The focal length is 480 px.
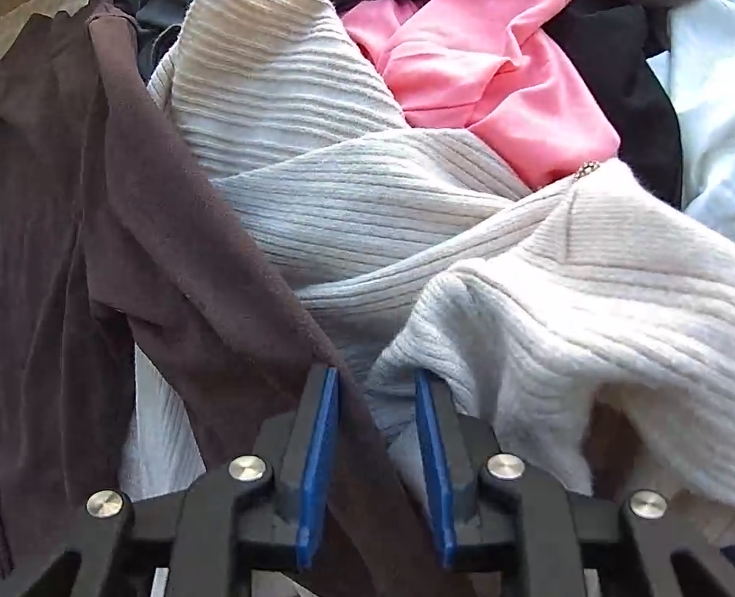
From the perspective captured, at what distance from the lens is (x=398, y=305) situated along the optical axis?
135mm

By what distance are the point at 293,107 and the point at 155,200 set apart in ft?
0.185

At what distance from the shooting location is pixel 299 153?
0.147 meters

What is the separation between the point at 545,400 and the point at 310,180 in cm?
9.3

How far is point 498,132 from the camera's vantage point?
0.133 m

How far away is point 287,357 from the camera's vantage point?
5.09 inches

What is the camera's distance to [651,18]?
14.7 centimetres

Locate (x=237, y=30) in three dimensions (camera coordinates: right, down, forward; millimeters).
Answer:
(-47, -95, 146)

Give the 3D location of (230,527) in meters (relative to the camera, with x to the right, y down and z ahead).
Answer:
(-0.021, 0.036, 0.065)

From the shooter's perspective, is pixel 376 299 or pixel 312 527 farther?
pixel 376 299

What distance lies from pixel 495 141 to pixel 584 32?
68mm

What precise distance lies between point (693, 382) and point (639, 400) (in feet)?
0.044

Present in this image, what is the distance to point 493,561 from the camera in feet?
0.220

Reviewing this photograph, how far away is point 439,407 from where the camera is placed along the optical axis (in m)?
0.101

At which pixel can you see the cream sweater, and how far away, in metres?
(591, 342), 0.088 metres

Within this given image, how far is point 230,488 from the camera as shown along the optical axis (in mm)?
74

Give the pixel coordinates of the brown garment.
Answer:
(126, 233)

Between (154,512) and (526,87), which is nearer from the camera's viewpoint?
(154,512)

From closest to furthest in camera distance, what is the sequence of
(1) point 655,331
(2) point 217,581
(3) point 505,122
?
(2) point 217,581 < (1) point 655,331 < (3) point 505,122
